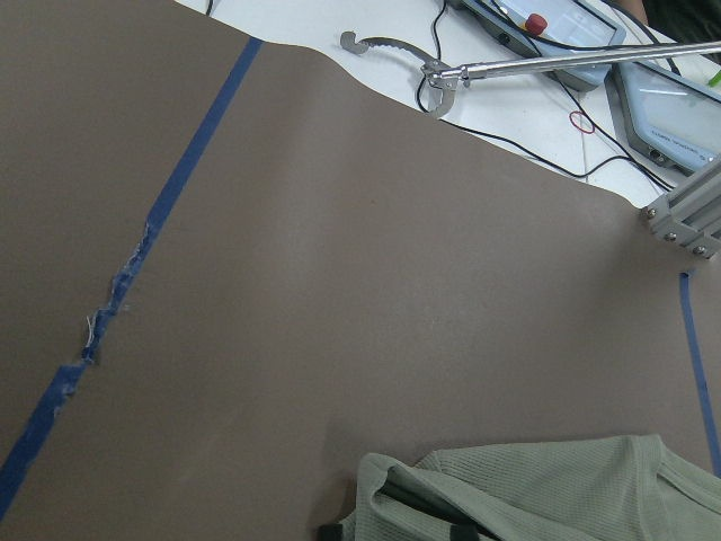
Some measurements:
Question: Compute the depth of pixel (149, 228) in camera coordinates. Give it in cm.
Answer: 29.4 cm.

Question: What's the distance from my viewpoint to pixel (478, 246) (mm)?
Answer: I'd estimate 379 mm.

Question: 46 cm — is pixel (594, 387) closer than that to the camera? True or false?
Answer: true

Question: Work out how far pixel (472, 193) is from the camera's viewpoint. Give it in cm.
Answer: About 40.7 cm from the camera.

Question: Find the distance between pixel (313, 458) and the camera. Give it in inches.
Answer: Maybe 10.3 in.

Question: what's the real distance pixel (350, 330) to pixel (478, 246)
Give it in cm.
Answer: Around 12.8 cm, point to point.

